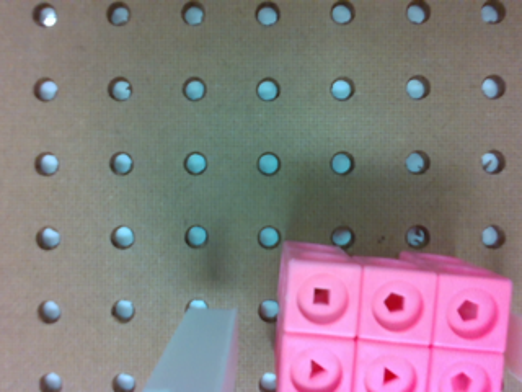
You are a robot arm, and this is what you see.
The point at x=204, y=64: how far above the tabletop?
It's 0.000 m up.
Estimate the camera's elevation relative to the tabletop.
It's 0.171 m up.
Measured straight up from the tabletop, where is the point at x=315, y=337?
Its height is 0.040 m.
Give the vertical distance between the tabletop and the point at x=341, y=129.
Its height is 0.000 m.
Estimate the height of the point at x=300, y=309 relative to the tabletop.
Its height is 0.039 m.
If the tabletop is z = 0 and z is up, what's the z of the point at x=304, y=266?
It's 0.039 m up.
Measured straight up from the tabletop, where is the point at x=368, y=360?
It's 0.040 m up.
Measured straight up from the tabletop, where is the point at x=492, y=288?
Its height is 0.039 m.
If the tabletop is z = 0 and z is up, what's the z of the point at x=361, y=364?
Its height is 0.040 m.
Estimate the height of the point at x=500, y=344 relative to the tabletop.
Its height is 0.039 m.
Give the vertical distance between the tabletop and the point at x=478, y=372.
It's 0.038 m up.
